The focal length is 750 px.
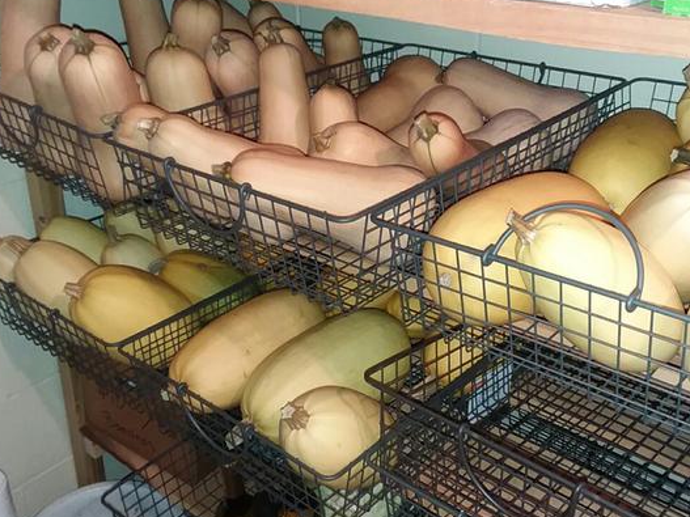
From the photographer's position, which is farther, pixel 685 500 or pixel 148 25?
pixel 148 25

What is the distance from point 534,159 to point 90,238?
76 centimetres

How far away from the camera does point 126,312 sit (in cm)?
104

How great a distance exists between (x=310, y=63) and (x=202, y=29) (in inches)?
6.7

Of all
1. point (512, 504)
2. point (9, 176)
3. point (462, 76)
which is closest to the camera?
point (512, 504)

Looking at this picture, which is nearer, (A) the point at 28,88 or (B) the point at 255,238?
(B) the point at 255,238

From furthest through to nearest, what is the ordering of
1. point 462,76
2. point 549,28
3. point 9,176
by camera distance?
point 9,176, point 462,76, point 549,28

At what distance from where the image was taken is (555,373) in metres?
0.63

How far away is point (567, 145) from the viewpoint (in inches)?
35.2

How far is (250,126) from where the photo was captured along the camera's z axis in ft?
3.37

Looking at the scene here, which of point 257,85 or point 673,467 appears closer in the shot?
point 673,467

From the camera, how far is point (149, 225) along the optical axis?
0.90 metres

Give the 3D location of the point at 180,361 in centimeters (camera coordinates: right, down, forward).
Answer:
(-21, 13, 99)

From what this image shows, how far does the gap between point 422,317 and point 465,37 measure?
2.08ft

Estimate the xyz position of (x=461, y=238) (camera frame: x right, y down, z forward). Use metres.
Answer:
(0.10, -0.02, 0.65)

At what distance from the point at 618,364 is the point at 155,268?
30.8 inches

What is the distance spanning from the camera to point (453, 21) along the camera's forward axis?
0.64 meters

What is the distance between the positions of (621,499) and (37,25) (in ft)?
3.30

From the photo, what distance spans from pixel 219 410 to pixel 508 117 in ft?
1.61

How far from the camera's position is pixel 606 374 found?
68cm

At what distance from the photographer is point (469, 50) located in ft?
3.86

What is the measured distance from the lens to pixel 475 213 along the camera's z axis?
2.14 ft

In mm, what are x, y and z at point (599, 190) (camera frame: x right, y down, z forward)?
(255, -68, 747)
